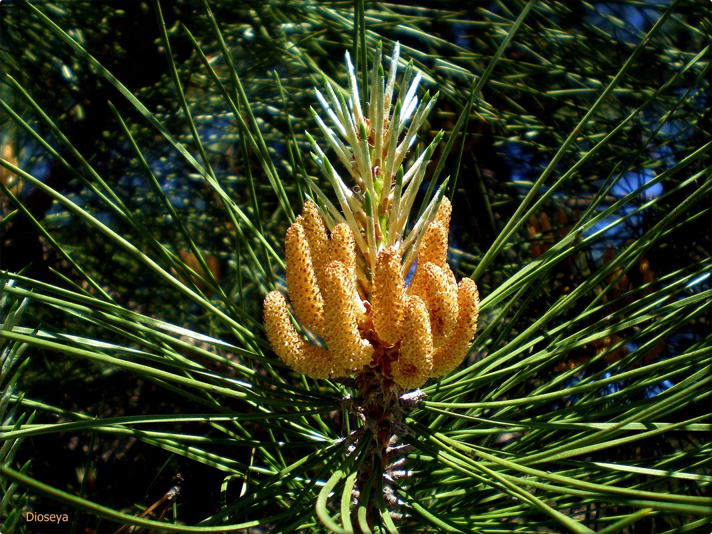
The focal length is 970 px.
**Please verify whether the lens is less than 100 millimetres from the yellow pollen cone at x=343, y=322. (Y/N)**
N

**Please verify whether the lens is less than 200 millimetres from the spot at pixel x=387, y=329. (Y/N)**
N

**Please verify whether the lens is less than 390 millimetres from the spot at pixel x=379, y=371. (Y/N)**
Y

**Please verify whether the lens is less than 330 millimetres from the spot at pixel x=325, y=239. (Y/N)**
Y

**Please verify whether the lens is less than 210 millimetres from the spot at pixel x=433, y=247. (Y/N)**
N

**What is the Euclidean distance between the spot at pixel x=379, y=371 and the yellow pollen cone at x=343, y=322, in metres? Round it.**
It comes to 0.03 metres.

